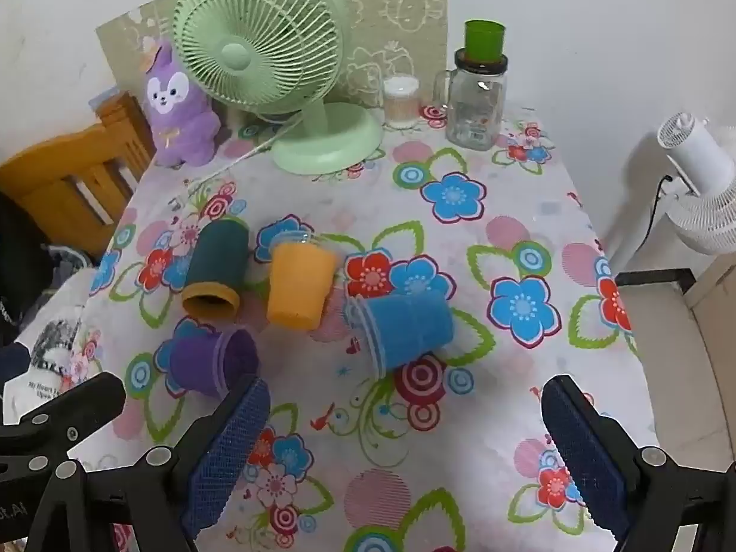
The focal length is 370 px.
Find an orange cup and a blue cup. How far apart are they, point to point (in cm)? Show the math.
Orange cup: at (303, 267), depth ≈ 33.9 cm
Blue cup: at (399, 329), depth ≈ 30.0 cm
Difference across the image ≈ 10.5 cm
Depth difference = 33.9 − 30.0 = 3.9 cm
Total distance = √(difference across the image² + depth difference²) = √(10.5² + 3.9²) = 11.2 cm
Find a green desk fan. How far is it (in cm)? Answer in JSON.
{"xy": [259, 22], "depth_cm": 26.5}
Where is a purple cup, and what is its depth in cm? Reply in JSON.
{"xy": [210, 364], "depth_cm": 28.3}
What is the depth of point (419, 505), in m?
0.27
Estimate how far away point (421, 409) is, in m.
0.32
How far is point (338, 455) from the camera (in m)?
0.30
